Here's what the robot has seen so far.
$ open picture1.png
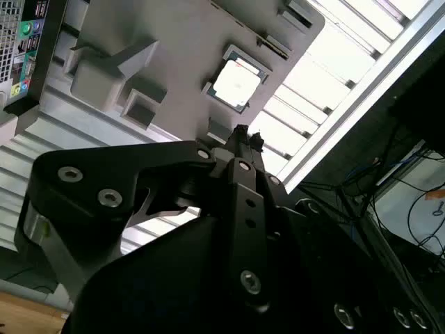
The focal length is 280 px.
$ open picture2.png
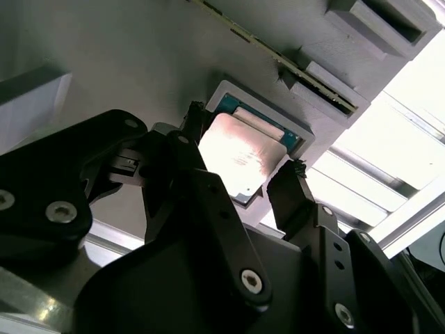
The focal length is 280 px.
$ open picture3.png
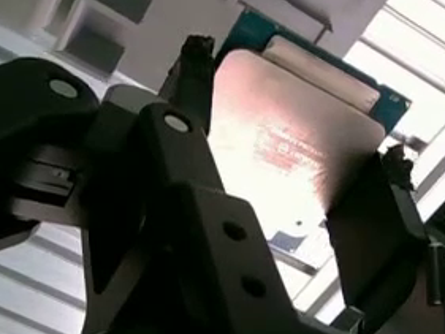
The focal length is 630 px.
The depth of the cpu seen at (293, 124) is 145 mm.
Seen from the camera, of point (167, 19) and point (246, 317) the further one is point (167, 19).
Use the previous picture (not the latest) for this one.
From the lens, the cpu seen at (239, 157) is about 148 mm away.
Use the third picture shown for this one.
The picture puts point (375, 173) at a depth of 144 mm.
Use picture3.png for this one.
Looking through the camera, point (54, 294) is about 471 mm away.
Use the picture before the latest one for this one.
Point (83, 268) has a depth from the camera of 63 mm.
